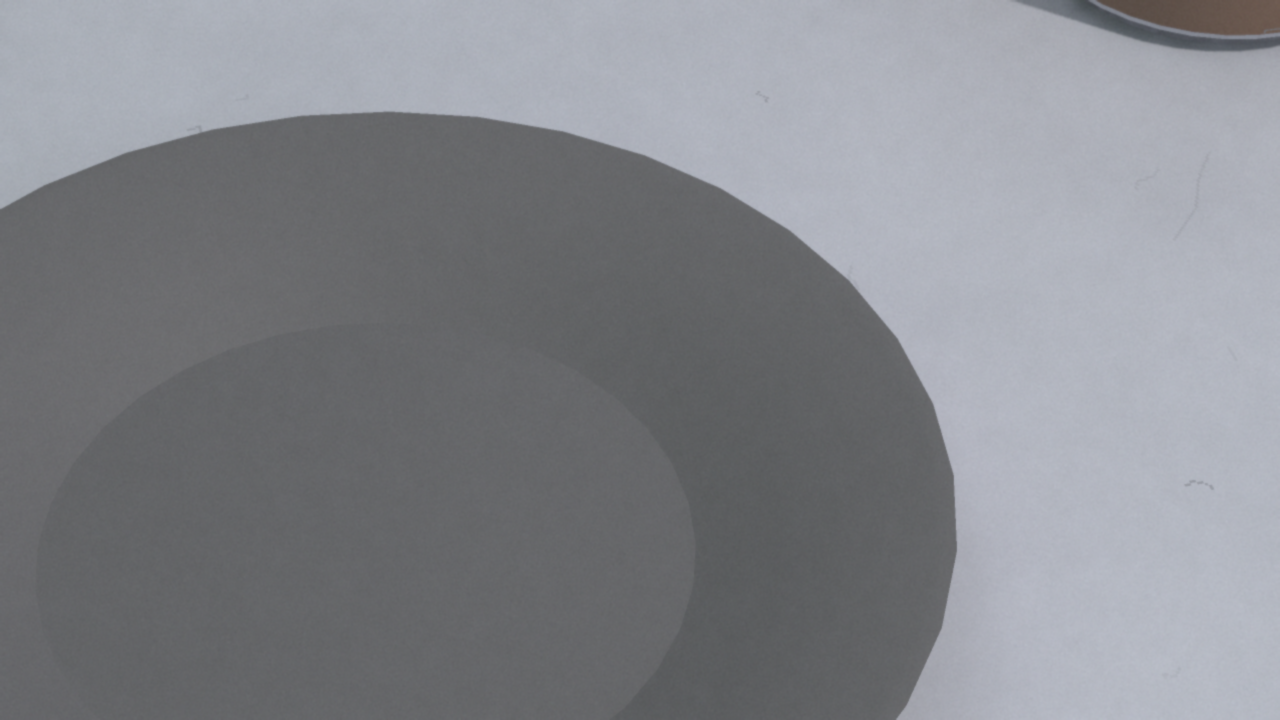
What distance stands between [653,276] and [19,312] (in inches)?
4.25

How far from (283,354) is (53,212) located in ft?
0.155

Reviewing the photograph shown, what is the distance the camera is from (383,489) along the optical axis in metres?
0.413

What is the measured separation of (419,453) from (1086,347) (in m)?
0.121

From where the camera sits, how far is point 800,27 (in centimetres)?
51.7

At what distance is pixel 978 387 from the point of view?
440 millimetres

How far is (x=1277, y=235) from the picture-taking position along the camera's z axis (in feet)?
1.552

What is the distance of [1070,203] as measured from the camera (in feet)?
1.568

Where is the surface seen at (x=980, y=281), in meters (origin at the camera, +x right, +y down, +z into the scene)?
(0.062, -0.014, 0.461)

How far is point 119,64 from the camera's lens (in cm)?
50.1

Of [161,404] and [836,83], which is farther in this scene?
[836,83]

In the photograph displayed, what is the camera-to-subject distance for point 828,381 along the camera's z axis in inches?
16.45

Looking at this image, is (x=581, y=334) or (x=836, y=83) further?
(x=836, y=83)

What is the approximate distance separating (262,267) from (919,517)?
0.419ft

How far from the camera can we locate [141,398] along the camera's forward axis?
42.6cm

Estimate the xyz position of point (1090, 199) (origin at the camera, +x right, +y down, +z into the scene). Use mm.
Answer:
(85, -30, 479)

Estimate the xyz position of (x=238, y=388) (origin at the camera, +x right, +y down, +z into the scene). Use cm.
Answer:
(-6.8, 0.5, 42.9)

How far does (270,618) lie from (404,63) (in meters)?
0.150

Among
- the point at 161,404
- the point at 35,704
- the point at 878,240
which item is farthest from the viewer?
the point at 878,240

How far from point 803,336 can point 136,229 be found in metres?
0.118

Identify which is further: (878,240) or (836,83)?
(836,83)

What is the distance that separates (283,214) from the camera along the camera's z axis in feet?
1.472

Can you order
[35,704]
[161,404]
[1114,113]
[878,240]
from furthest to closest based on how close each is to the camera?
[1114,113] > [878,240] > [161,404] > [35,704]
